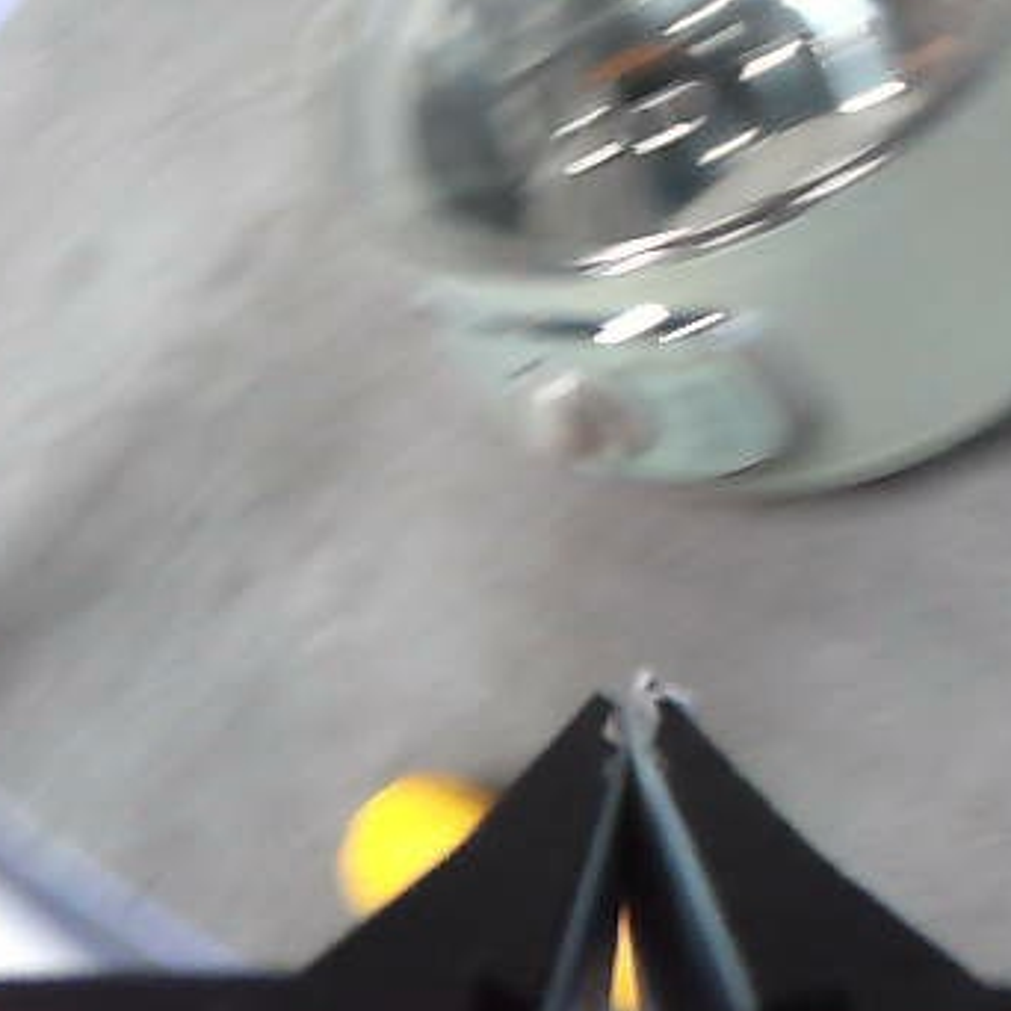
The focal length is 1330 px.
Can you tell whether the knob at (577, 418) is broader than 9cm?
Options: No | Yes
No

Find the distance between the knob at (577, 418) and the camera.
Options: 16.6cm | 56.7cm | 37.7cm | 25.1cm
37.7cm

